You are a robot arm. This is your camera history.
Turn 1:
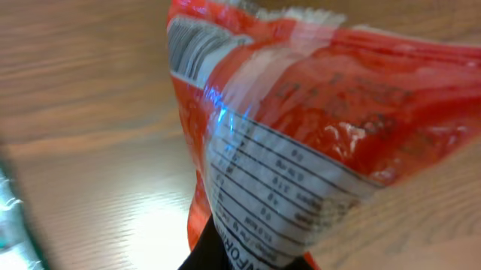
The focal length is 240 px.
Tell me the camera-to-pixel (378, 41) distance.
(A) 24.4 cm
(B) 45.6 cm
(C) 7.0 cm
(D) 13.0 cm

(A)

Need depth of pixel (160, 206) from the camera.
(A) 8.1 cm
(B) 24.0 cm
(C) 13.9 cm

(B)

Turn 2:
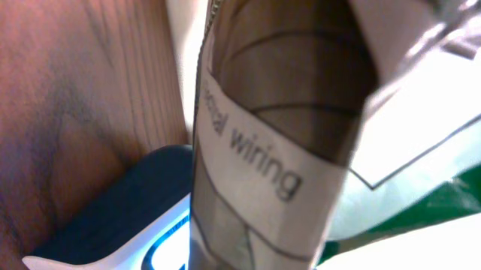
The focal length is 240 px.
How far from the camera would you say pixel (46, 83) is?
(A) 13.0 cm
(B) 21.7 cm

(A)

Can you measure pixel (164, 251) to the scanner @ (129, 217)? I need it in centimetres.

2.8 cm

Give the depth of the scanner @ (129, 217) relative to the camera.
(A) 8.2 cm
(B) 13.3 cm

(B)

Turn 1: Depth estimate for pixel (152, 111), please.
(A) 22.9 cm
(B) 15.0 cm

(A)

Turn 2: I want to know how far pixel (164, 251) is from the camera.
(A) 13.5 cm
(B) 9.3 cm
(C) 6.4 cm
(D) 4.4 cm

(A)

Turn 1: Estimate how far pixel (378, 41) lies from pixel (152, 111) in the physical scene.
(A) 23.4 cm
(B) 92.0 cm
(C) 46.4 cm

(A)

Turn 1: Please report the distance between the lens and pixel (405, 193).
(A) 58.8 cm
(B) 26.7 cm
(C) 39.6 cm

(B)

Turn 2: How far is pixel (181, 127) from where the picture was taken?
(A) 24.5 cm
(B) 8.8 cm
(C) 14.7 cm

(A)

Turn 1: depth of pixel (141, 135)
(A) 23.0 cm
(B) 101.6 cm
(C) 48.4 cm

(A)

